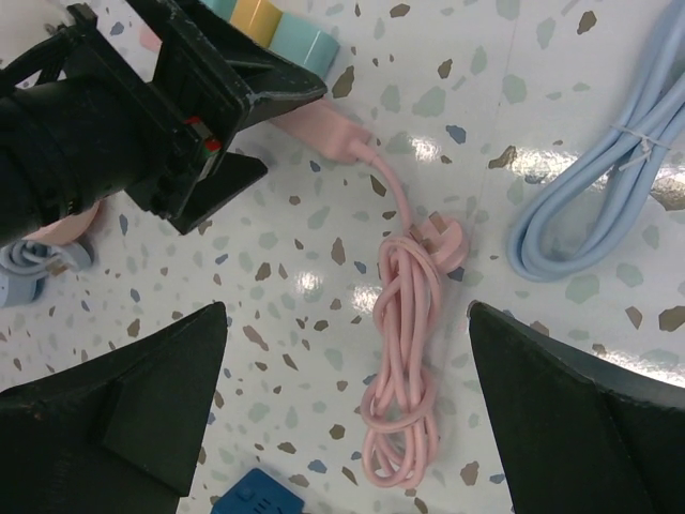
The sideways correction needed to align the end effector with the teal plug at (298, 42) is 0.035 m to the left.
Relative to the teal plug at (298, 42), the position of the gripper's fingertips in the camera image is lower.
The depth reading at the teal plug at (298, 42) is 0.287 m.
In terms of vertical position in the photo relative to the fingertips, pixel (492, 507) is further down.
